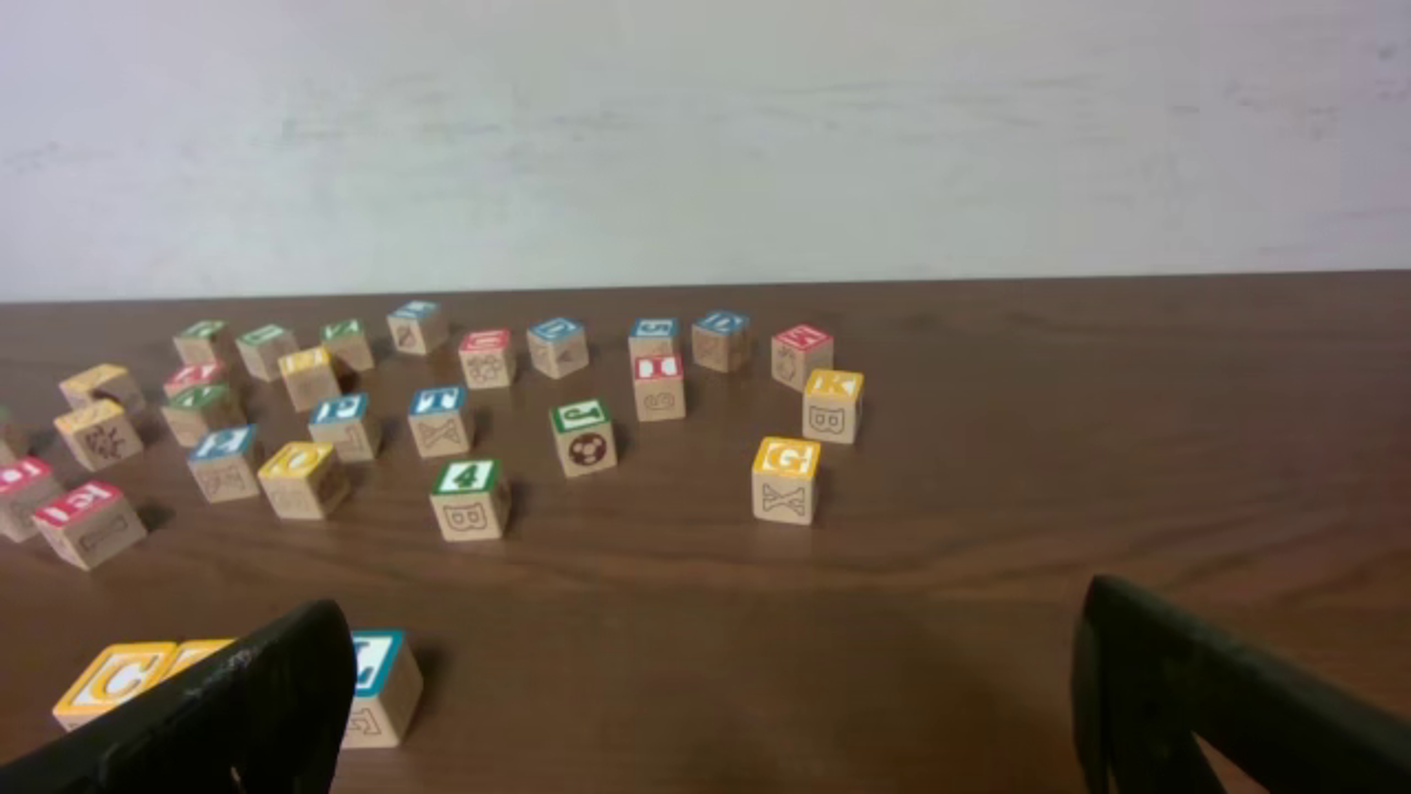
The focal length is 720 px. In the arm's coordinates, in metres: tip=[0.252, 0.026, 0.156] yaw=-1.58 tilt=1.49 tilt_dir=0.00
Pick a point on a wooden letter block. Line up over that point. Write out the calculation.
Wooden letter block: at (785, 462)
Spot straight below the gripper: below the image
Offset right in the image ≈ 0.031 m
Offset up in the image ≈ 0.221 m
Image right, in the arm's axes = (cos(yaw), sin(yaw)) = (cos(-1.58), sin(-1.58)) = (-0.009, -1.000)
Image up, in the arm's axes = (-sin(yaw), cos(yaw)) = (1.000, -0.009)
Move = offset right * image right + offset up * image up = 0.031 * (-0.009, -1.000) + 0.221 * (1.000, -0.009) = (0.221, -0.033) m
New position = tip + move = (0.252, 0.026) + (0.221, -0.033) = (0.473, -0.007) m
Distance to move = sqrt(0.221^2 + (-0.033)^2) = 0.223 m
Lined up to begin with (within 0.02 m)? 0.223 >= 0.02, so no
